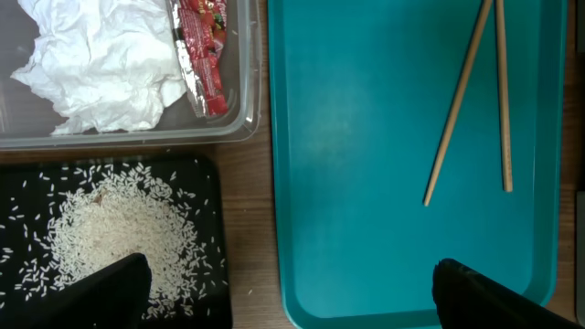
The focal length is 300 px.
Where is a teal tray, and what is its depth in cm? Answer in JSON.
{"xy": [368, 54], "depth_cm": 30.4}
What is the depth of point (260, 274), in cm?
31.9
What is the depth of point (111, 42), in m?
0.262
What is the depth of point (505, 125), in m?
0.314
